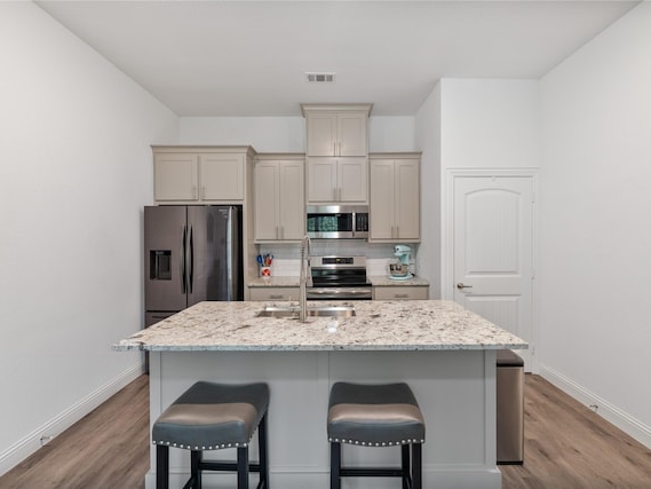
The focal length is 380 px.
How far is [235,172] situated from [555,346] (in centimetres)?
362

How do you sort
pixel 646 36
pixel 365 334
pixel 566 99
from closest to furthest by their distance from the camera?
pixel 365 334, pixel 646 36, pixel 566 99

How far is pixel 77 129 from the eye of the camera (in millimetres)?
2929

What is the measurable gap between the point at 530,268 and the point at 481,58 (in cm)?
200

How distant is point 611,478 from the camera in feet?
6.80

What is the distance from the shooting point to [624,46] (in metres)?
2.58

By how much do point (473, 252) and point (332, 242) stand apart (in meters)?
1.72

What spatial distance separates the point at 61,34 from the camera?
2761mm

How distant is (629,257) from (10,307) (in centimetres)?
401

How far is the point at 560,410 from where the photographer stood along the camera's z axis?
114 inches

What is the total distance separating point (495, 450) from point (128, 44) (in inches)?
149

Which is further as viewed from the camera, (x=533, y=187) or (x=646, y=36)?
(x=533, y=187)

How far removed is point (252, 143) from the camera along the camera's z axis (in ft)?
15.7

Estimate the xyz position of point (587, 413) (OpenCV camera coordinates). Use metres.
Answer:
(2.02, 1.31, 2.84)

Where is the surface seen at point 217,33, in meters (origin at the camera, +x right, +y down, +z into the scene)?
(-0.80, -1.56, 2.81)

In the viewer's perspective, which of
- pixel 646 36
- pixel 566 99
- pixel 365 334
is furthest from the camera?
pixel 566 99

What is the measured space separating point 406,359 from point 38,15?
3193 millimetres

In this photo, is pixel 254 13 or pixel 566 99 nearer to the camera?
pixel 254 13

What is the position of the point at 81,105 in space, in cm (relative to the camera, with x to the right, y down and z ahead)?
(-190, -108, 299)

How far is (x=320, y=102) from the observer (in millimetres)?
4176

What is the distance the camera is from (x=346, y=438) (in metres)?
1.49

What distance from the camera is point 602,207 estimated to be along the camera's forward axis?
2.79m

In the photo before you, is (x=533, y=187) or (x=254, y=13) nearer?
(x=254, y=13)
